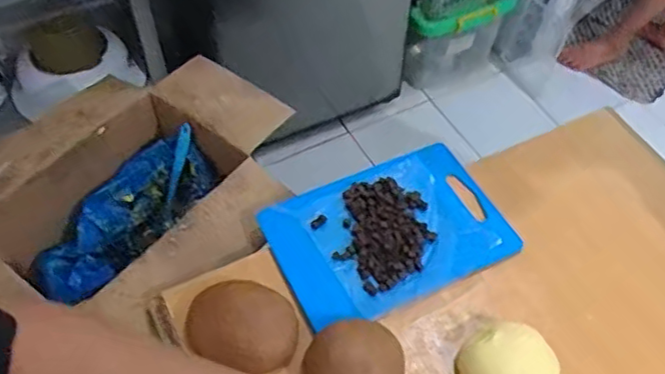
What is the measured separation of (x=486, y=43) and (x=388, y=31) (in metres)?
0.340

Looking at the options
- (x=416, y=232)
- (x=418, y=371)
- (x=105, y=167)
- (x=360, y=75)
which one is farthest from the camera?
(x=360, y=75)

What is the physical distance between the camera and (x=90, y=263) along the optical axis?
36.15 inches

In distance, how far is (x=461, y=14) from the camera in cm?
171.3

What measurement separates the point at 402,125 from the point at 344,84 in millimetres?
215

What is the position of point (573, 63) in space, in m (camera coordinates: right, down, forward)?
(0.757, -0.389, 1.935)

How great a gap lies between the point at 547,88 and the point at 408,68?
49.0cm

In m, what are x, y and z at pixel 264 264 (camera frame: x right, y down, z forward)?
(-0.084, 0.097, 0.768)

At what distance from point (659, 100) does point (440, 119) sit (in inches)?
26.98

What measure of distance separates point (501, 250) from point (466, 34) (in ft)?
3.825

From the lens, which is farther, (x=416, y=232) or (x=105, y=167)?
(x=105, y=167)

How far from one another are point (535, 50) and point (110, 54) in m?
1.273

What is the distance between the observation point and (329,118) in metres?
1.789

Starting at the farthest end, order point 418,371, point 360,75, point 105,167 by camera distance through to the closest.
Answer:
point 360,75 → point 105,167 → point 418,371

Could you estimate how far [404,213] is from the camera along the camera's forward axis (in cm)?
79.4

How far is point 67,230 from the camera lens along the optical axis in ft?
3.034

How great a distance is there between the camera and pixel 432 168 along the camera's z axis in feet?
2.754

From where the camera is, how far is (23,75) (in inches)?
60.91

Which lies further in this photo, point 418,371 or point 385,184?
point 385,184

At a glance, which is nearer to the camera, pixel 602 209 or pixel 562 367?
pixel 562 367

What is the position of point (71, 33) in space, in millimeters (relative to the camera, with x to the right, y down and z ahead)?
(-651, -384, 1537)

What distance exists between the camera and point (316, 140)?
1755 mm

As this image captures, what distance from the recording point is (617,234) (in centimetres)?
79.8
